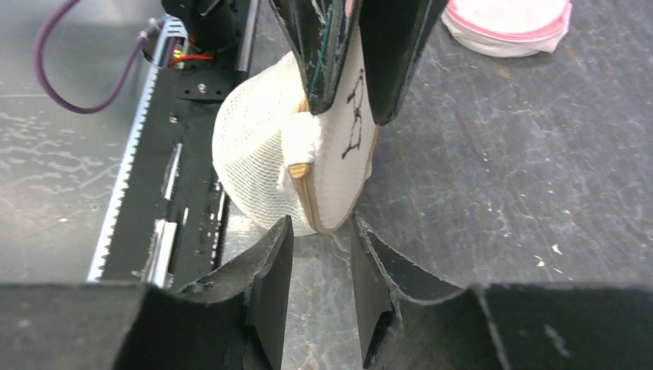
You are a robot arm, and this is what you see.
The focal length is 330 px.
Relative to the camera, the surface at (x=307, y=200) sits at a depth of 17.0 centimetres.
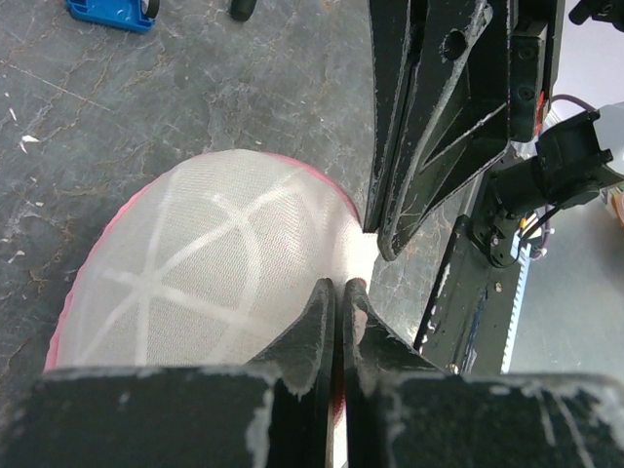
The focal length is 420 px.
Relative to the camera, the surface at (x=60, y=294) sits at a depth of 25.6 centimetres.
